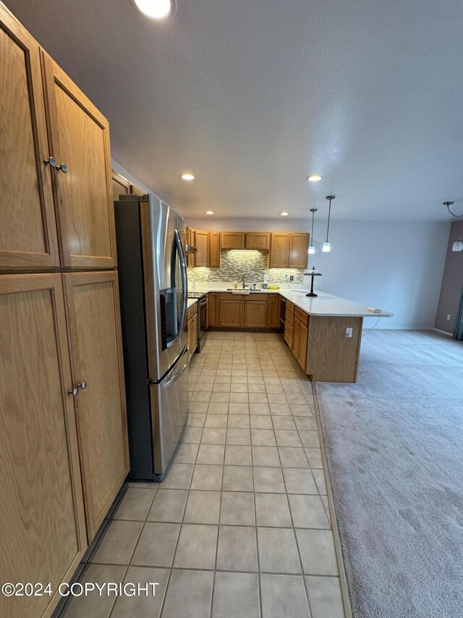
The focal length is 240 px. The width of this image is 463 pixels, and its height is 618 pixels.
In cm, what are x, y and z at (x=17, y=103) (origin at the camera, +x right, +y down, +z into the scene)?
(-64, -61, 70)

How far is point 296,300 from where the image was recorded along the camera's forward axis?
383 cm

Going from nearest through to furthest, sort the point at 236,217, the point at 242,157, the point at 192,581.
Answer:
the point at 192,581 < the point at 242,157 < the point at 236,217

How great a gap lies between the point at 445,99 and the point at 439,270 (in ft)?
17.6

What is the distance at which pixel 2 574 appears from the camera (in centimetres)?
66

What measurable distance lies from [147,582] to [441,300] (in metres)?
7.05

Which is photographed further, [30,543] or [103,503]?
[103,503]

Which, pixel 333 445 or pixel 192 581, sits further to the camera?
pixel 333 445

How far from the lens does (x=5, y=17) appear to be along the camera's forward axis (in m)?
0.65

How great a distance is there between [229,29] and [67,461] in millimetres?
1973

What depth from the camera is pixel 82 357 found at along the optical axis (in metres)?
1.03

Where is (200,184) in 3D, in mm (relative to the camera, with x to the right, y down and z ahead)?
(-416, -1682, 3205)

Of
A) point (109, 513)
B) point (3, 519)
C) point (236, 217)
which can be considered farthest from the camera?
point (236, 217)

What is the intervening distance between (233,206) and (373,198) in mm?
2302

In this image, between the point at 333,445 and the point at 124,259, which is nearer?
the point at 124,259

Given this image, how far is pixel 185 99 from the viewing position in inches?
60.9

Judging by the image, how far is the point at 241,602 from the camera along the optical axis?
39.6 inches

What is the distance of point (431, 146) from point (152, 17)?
240cm

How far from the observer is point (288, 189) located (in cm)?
334

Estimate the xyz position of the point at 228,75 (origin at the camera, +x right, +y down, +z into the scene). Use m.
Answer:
(-0.02, -1.31, 1.34)

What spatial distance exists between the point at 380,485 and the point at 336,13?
2.52 m

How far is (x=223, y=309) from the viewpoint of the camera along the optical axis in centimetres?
525

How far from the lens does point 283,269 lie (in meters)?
5.75
